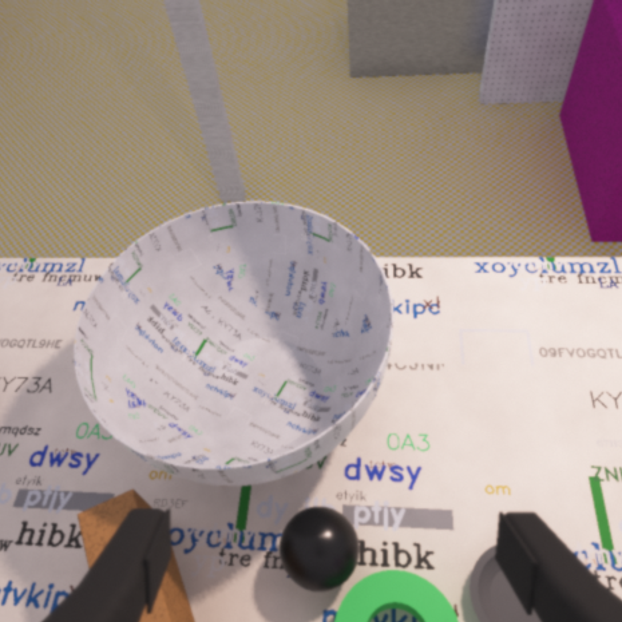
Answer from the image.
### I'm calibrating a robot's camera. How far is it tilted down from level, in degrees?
approx. 54 deg

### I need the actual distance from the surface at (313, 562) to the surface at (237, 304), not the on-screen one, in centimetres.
approx. 18.3 cm

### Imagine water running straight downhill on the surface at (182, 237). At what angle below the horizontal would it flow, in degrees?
approx. 84 deg

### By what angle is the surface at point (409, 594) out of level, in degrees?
approx. 0 deg

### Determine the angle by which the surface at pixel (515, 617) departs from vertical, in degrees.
approx. 90 deg

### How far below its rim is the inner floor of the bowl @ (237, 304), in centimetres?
approx. 8.8 cm

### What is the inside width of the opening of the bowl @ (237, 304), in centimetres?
approx. 17.0 cm

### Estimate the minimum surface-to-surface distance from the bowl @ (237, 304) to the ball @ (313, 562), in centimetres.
approx. 2.1 cm

